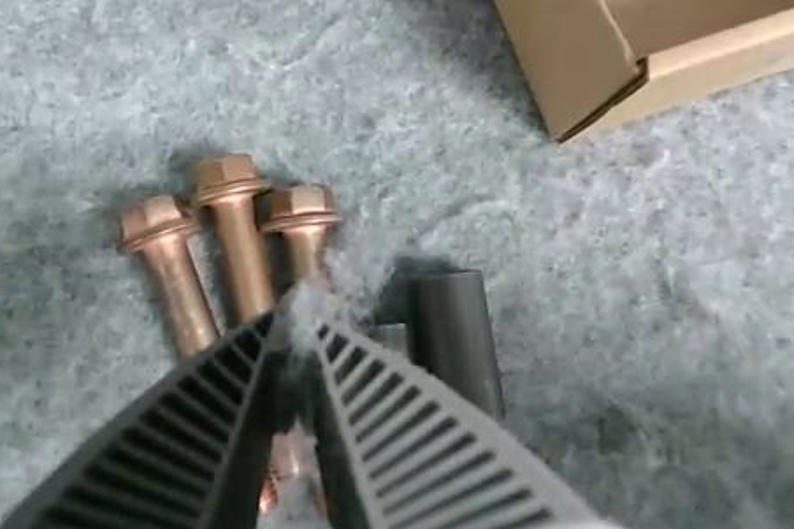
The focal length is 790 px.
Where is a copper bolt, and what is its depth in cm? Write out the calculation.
Location: (303, 211)
Edge pixels: (269, 218), (325, 238)
Span in the image = √((325 - 269)² + (238 - 218)²) = 59 px
Physical span ≈ 1.4 cm
Depth = focal length · physical span / span in the image = 790 · 1.4 / 59 = 18.7 cm
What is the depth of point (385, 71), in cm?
20.5
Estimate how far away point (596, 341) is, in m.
0.193
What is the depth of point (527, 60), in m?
0.199
